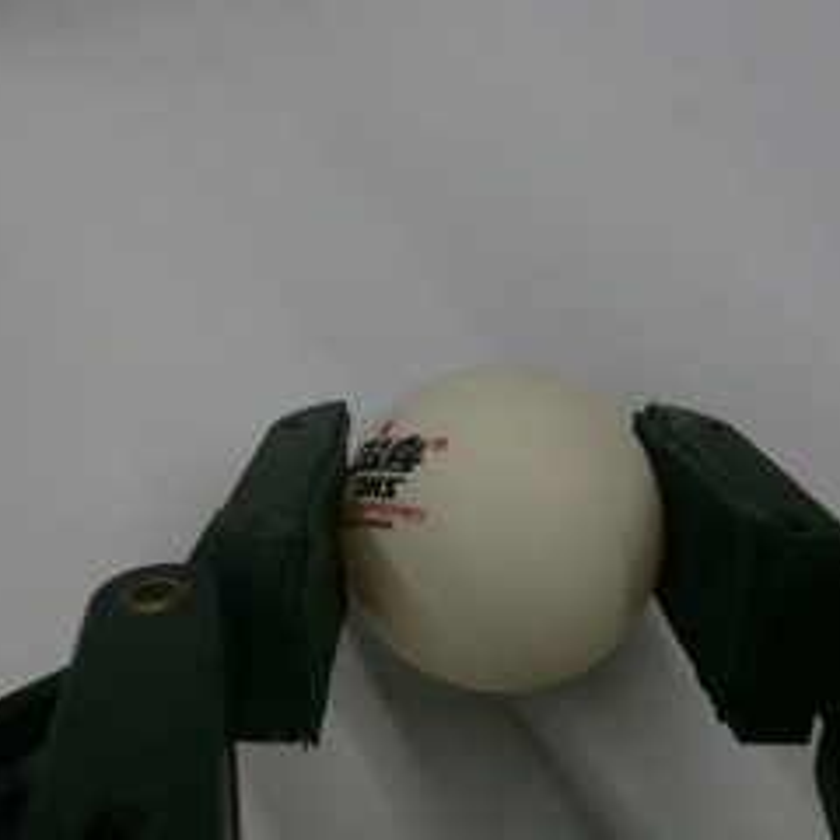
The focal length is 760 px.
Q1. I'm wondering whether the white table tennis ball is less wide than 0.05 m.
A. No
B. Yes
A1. B

